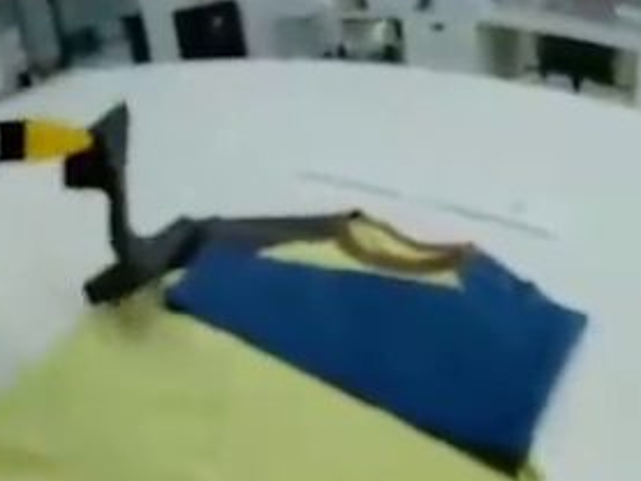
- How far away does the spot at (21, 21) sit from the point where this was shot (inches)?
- ~169.5 inches
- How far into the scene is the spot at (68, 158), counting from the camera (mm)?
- ~300 millimetres
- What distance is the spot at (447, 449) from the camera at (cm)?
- ~24.5 centimetres
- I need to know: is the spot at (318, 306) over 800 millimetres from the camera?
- No
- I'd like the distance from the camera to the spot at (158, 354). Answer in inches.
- ~13.0 inches
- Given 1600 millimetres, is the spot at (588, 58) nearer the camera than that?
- No
